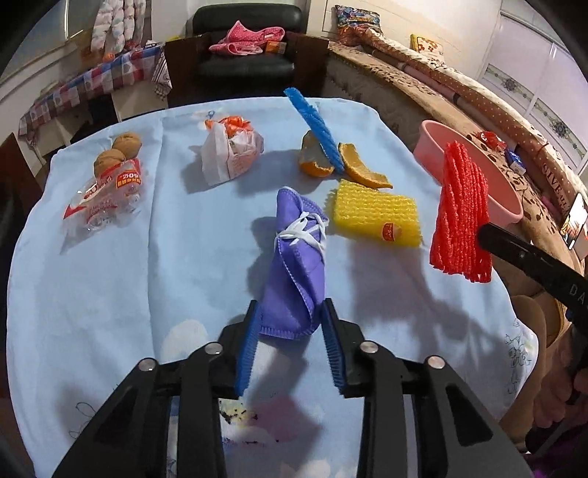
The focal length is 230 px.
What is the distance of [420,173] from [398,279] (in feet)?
0.522

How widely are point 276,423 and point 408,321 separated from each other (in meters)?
0.113

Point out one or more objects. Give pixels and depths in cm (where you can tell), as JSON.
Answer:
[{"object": "blue foam net", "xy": [312, 125]}, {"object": "purple face mask", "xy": [298, 265], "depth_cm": 12.3}, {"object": "crumpled white-and-orange bag", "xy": [228, 154], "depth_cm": 16.9}, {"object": "tabletop", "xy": [110, 279], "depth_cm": 12.6}]

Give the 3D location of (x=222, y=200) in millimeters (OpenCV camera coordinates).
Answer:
(-57, -40, 179)

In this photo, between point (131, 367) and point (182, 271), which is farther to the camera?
point (182, 271)

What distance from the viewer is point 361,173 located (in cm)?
20.7

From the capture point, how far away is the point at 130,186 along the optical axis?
14.1cm

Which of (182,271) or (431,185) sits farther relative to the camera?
(431,185)

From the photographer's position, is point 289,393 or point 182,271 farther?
point 182,271

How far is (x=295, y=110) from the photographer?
0.872 feet

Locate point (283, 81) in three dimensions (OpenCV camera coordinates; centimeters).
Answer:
(-5.1, -96.4, 104.1)

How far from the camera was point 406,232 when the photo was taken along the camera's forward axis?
0.165 metres

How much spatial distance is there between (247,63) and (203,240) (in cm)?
129.4

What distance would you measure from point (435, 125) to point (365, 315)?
362 mm

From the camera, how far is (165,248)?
147 millimetres

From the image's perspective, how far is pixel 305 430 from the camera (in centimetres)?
9.9

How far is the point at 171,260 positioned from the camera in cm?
14.3

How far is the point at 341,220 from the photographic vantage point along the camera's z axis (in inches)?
6.70
